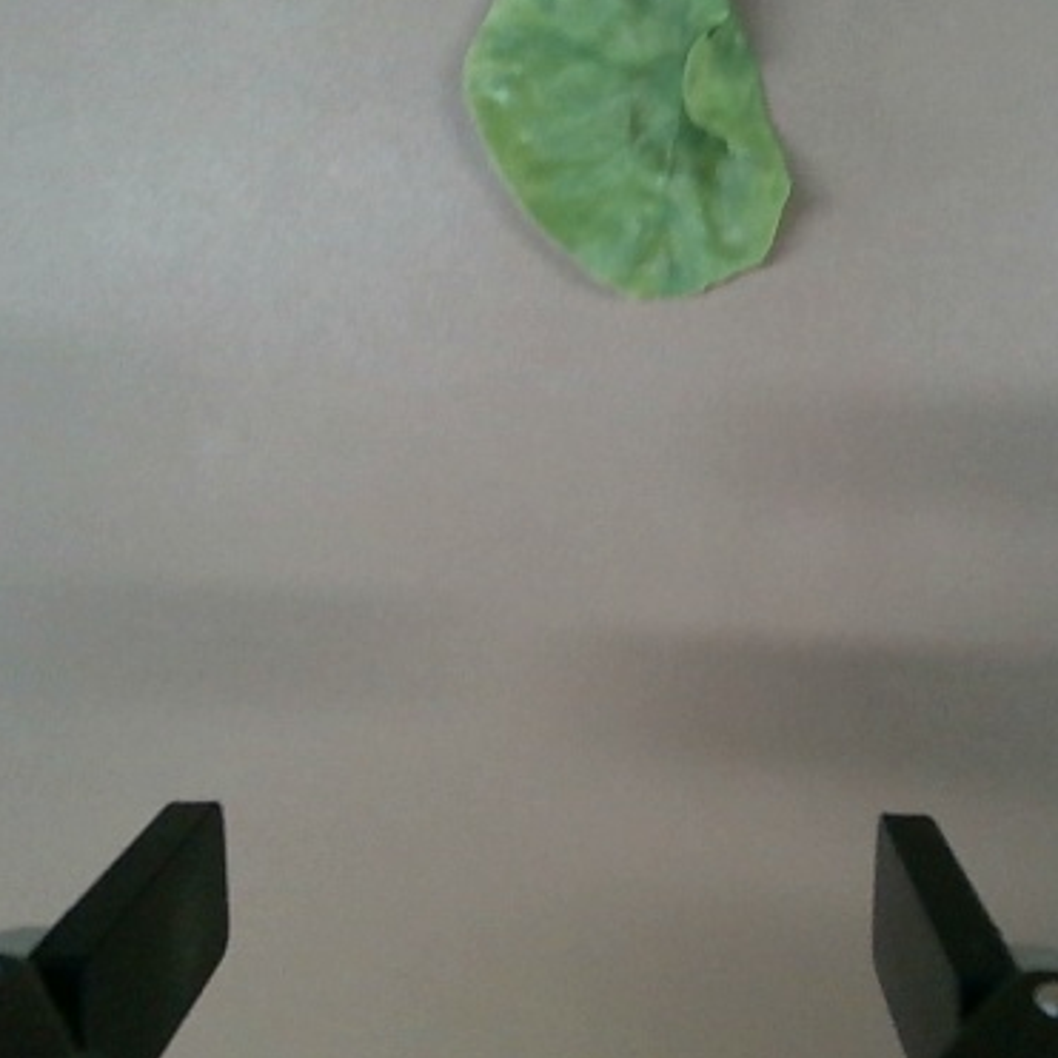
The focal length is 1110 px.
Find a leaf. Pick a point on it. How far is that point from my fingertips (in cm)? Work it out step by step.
Where the fingertips would meet: pixel (552, 866), depth ≈ 16.4 cm
Leaf: pixel (631, 118), depth ≈ 29.7 cm
Ahead = object depth - fingertip depth = 29.7 - 16.4 = 13.3 cm
Right of the fingertips ≈ 1.3 cm
Down from the fingertips ≈ -15.1 cm
Distance = √(ahead² + right² + down²) = √(13.3² + 1.3² + (-15.1)²) = 20.2 cm
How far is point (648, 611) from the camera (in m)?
0.324
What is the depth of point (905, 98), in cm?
30.2
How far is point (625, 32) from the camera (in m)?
0.292
